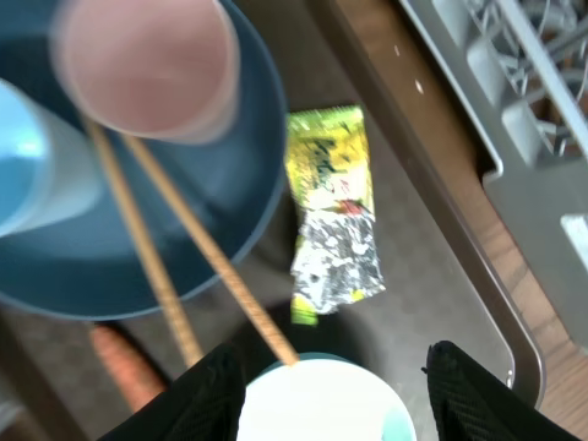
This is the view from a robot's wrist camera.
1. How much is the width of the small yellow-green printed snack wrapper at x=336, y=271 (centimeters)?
4.9
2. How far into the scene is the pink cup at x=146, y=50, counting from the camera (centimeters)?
17.8
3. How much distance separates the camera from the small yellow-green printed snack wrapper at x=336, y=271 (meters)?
0.249
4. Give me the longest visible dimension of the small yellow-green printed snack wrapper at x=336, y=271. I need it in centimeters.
13.1
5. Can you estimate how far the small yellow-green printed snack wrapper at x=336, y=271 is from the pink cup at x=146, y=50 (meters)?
0.155
